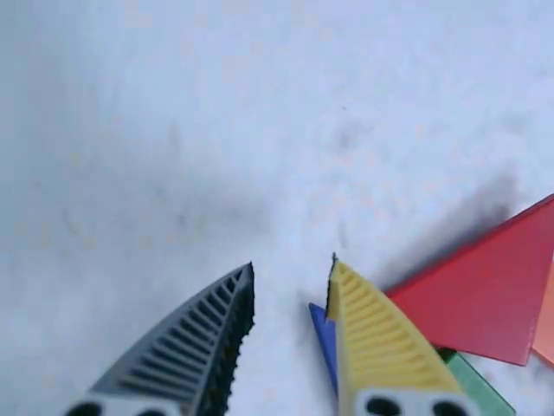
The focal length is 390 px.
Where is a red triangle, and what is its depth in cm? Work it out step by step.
Location: (485, 303)
Edges: (469, 243), (530, 348)
Apparent size = √((530 − 469)² + (348 − 243)²) = 121 px
Real size ≈ 4.4 cm
Distance from the camera = focal length × real size ÷ apparent size = 390 × 4.4 ÷ 121 = 14.2 cm
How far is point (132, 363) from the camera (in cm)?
8.4
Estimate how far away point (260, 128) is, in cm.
15.2
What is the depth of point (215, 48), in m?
0.152
